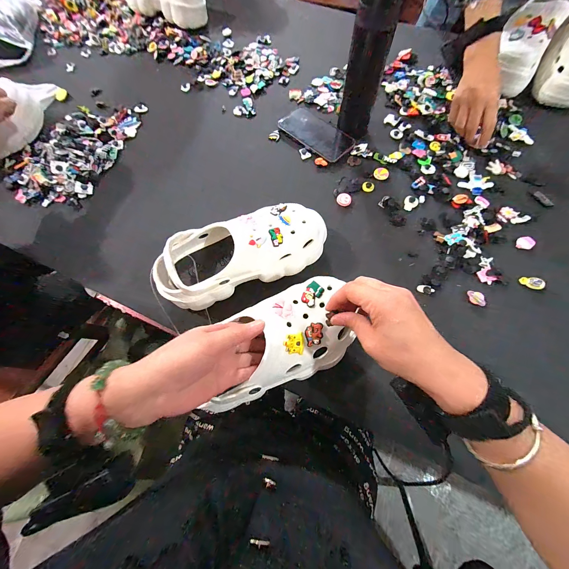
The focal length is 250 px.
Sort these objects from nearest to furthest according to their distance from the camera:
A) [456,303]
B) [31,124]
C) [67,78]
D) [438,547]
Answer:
[456,303] → [31,124] → [67,78] → [438,547]

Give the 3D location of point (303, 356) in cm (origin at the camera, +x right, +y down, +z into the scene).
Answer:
(2.4, 9.1, 31.9)

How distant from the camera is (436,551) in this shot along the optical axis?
2.928 feet

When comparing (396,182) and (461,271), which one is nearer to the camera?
(461,271)

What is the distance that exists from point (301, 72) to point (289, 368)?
0.695 meters

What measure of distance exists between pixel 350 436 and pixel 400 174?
1.708ft

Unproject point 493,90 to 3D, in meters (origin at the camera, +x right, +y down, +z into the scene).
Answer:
(0.372, -0.347, 0.453)

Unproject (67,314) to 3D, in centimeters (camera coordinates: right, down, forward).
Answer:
(-60.8, 8.5, 71.0)

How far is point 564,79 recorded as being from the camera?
518 mm

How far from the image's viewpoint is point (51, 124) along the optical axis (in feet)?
1.860

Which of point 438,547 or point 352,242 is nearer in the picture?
point 352,242

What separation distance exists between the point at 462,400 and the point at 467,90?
0.555 meters

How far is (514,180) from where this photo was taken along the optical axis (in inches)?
19.28

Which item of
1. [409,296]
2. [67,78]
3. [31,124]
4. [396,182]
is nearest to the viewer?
[409,296]

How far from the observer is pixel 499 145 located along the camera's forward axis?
50.3 centimetres

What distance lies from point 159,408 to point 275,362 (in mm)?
129

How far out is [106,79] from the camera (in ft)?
2.100

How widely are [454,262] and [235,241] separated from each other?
360 mm

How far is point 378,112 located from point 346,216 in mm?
289

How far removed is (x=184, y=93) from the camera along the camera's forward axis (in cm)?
61.3

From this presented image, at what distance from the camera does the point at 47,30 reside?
70.2 cm

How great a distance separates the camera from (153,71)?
2.090 ft

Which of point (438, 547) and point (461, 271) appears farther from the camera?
point (438, 547)
